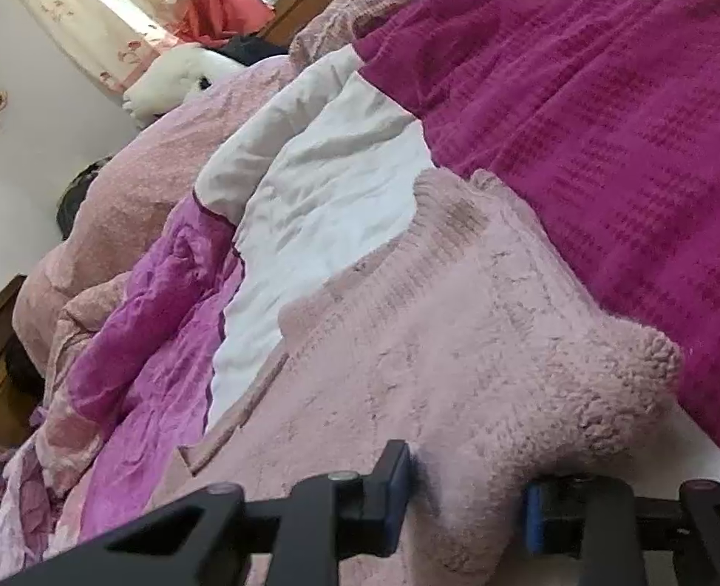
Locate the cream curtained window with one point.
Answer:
[100, 5]

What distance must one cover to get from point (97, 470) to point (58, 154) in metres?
2.471

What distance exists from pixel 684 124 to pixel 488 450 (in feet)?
0.542

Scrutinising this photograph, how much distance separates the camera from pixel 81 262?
116.8cm

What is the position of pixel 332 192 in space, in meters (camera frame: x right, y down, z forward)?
(-0.028, -0.098, 0.531)

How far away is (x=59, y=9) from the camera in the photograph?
2211 millimetres

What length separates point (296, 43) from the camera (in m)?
0.751

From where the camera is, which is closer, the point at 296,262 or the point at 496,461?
the point at 496,461

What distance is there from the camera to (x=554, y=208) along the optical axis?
0.233 meters

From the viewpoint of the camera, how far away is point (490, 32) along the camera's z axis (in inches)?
18.31

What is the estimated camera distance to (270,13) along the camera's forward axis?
2.276m

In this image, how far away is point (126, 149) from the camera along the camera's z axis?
1.190 meters

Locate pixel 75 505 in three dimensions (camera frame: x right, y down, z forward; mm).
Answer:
(-472, 326, 755)

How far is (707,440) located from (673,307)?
5.0cm

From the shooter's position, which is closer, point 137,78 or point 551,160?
point 551,160

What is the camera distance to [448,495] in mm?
115

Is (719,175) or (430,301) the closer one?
(719,175)

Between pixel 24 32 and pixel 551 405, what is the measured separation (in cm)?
323.8
